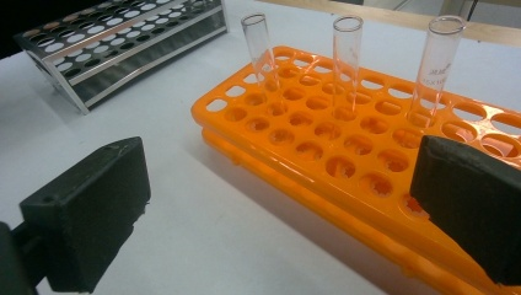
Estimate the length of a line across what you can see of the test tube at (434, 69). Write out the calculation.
Real size ≈ 1.4 cm
Opposite edges: (420, 65), (447, 74)
Apparent size = sqrt((447 - 420)^2 + (74 - 65)^2) = 28 px
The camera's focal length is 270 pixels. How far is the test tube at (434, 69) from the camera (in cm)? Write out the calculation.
Distance from the camera = focal length * real size / apparent size = 270 * 1.4 / 28 = 13.5 cm
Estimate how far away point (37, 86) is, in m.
0.372
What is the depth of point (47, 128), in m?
0.303
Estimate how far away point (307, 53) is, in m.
0.253
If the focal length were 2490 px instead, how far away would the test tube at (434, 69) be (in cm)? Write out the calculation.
Distance from the camera = focal length * real size / apparent size = 2490 * 1.4 / 28 = 124.5 cm
